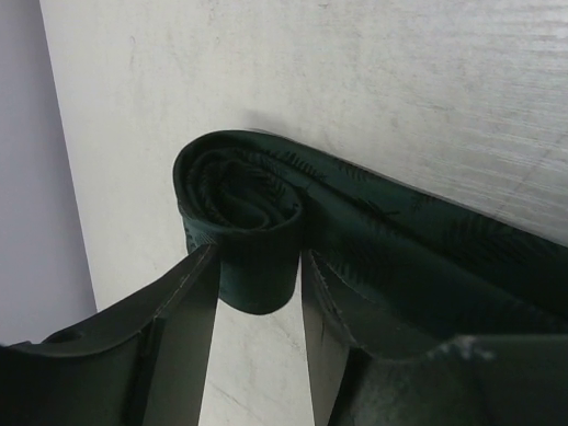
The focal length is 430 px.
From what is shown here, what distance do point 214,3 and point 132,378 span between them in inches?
6.91

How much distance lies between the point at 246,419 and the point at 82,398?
0.254m

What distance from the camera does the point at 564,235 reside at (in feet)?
0.363

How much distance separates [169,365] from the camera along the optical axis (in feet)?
0.284

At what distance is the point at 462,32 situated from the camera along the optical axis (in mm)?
116

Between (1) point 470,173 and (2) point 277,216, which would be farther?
(2) point 277,216

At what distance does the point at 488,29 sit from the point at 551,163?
0.038 meters

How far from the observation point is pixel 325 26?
0.150 meters

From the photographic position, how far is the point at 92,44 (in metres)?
0.312

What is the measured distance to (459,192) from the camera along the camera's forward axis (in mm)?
129

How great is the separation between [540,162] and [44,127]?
18.23 inches

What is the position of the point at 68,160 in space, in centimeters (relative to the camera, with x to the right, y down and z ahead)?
(-23.7, -5.8, 46.5)

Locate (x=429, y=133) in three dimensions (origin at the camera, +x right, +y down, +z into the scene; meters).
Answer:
(0.044, -0.024, 0.131)

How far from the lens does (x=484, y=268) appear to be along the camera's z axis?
0.413 feet

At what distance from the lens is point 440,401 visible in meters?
0.036

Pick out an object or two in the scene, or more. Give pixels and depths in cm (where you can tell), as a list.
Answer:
- dark green tie [243,187]
- table [363,39]: 14.0 cm

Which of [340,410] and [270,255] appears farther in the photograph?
[270,255]

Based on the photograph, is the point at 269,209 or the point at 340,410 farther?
the point at 269,209
